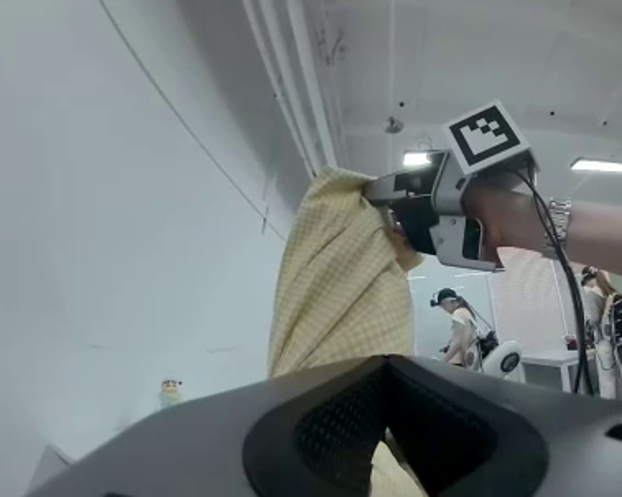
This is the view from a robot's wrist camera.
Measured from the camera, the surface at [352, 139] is 3016mm away.
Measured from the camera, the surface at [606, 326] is 1198mm away.
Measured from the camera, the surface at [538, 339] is 2217mm away.
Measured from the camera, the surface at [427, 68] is 2073mm away.
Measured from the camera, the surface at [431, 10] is 1511mm away.
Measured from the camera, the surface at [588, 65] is 1211mm away.
